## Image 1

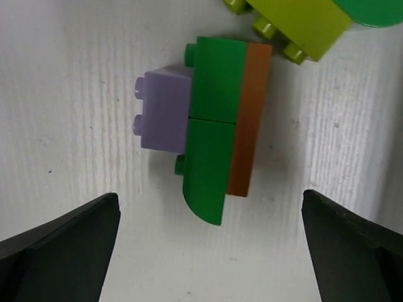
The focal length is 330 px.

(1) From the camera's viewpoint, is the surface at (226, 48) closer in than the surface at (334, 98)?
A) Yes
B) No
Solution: A)
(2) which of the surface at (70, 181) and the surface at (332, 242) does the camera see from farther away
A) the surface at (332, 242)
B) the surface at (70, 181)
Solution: B)
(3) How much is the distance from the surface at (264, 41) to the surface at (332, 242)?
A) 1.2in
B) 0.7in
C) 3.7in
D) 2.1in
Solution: C)
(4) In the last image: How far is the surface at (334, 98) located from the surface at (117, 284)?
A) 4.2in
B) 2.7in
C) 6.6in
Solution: C)
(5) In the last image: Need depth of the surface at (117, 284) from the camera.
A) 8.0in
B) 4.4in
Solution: A)
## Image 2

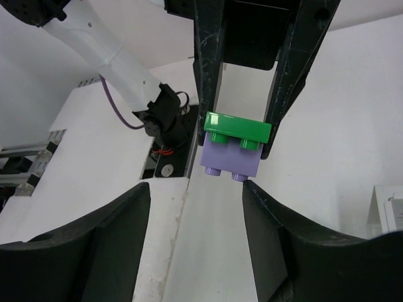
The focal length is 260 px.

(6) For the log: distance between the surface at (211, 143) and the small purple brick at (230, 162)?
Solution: 0.6in.
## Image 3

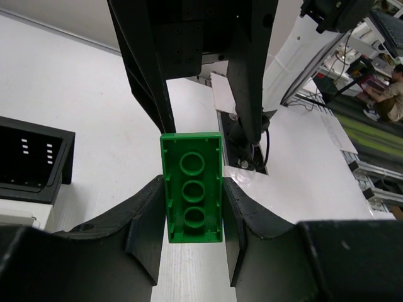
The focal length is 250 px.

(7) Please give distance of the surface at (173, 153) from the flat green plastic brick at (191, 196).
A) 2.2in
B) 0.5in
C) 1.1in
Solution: C)
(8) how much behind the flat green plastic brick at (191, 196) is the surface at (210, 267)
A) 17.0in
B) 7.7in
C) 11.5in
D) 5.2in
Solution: C)
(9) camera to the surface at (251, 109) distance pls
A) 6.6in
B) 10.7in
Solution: A)
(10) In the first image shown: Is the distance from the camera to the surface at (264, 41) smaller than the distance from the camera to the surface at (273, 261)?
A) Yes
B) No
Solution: A)
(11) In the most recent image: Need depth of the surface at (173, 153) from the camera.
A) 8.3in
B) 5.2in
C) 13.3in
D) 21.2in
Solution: B)
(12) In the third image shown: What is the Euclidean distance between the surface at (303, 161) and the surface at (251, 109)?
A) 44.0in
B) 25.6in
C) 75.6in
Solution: B)
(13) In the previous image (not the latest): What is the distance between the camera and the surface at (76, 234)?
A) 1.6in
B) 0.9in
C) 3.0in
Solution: C)
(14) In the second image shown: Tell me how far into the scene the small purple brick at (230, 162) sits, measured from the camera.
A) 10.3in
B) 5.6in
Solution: B)
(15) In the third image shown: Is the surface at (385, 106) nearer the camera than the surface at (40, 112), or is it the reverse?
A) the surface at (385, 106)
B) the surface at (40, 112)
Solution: B)
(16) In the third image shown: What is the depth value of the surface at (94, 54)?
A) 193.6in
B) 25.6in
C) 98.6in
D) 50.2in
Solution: B)
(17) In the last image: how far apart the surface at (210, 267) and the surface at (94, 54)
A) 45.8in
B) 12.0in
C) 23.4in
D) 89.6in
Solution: C)
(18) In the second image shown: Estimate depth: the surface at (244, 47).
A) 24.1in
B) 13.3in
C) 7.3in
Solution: C)
